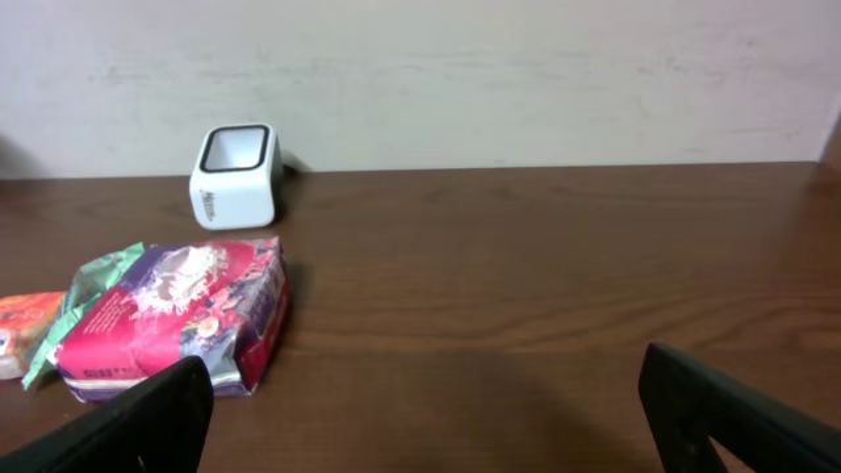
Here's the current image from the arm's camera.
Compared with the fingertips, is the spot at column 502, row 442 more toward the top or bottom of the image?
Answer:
The spot at column 502, row 442 is closer to the bottom edge than the fingertips.
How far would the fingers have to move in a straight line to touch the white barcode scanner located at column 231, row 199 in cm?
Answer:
I'd put it at 42.6 centimetres.
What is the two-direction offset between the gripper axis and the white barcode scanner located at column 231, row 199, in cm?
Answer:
It's 20.4 centimetres left and 8.6 centimetres down.
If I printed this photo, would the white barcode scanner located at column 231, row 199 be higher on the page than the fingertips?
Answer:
Yes.
